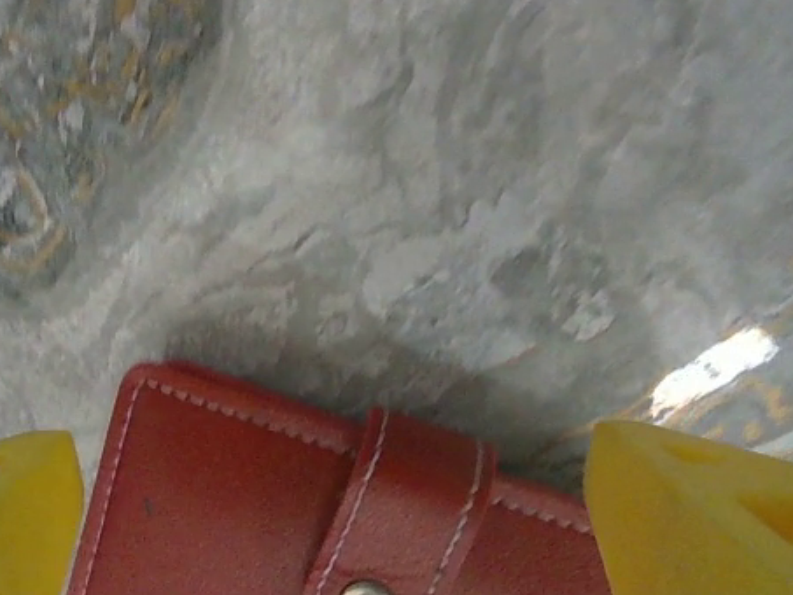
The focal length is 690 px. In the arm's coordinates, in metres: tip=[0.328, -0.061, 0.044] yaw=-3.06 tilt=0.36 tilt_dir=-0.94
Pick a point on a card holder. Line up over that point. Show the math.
Card holder: at (210, 517)
Where the gripper would land: (366, 369)
Error right in the picture ≈ -0.027 m
Error up in the picture ≈ -0.024 m
Picture right, in the arm's axes = (cos(yaw), sin(yaw)) = (cos(-3.06), sin(-3.06)) = (-0.997, -0.082)
Picture up, in the arm's axes = (-sin(yaw), cos(yaw)) = (0.082, -0.997)
Move = error right × picture right + error up × picture up = -0.027 × (-0.997, -0.082) + (-0.024) × (0.082, -0.997) = (0.025, 0.026) m
New position = tip + move = (0.328, -0.061) + (0.025, 0.026) = (0.353, -0.035) m
Length of the move = √(0.025² + 0.026²) = 0.036 m
Lined up before the move (within 0.02 m)? 0.036 ≥ 0.02, so no
